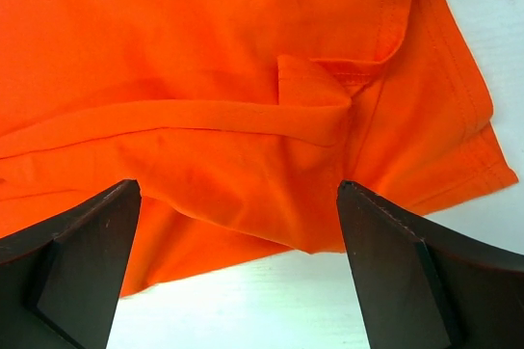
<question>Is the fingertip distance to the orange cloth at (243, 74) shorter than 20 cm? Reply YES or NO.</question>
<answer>YES.</answer>
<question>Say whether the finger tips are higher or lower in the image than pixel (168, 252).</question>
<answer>Higher.</answer>
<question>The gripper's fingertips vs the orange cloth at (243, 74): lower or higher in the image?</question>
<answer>Lower.</answer>
